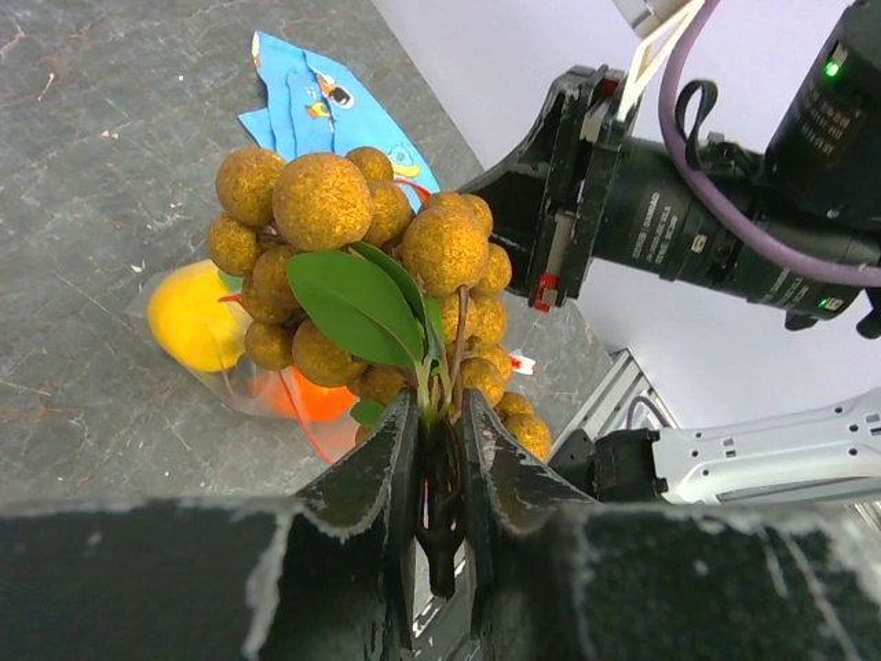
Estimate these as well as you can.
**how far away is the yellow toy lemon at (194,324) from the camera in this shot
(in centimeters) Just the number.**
37.0

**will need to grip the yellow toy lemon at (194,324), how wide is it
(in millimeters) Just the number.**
56

